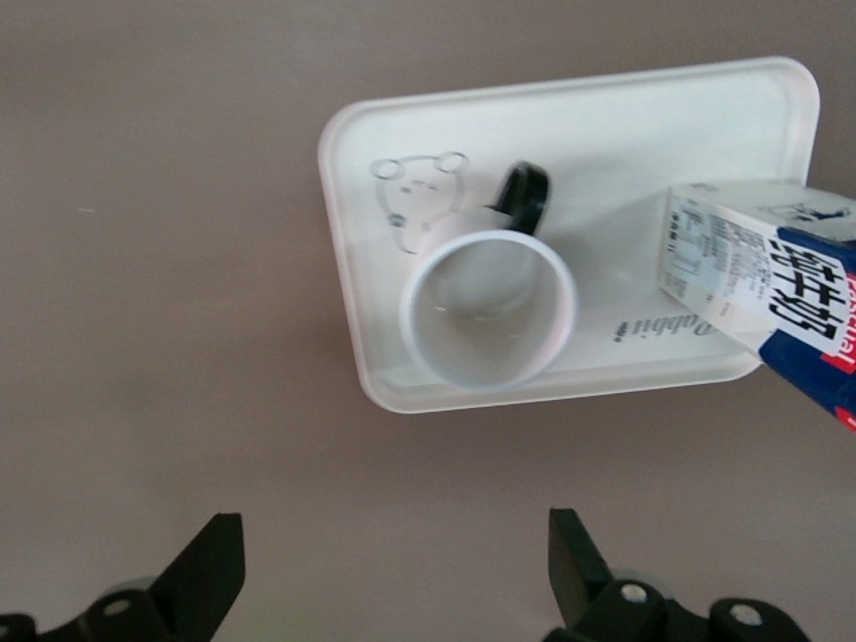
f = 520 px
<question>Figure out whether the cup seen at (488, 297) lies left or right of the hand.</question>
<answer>Pretty sure it's right.</answer>
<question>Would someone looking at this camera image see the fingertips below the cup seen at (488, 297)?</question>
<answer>Yes.</answer>
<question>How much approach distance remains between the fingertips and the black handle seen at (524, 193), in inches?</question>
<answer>About 4.8in.</answer>
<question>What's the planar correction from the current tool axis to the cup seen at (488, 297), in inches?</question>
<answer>Shift 2.0in right and 2.6in up.</answer>
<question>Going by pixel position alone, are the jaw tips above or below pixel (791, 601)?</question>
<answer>The jaw tips appear above pixel (791, 601) in the photo.</answer>
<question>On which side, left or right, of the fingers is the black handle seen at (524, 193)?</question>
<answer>Right.</answer>
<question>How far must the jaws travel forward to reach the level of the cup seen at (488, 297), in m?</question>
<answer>Approx. 0.212m.</answer>
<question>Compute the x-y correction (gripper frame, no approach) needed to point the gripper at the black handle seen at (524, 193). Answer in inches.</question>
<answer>Shift 2.3in right and 4.8in up.</answer>
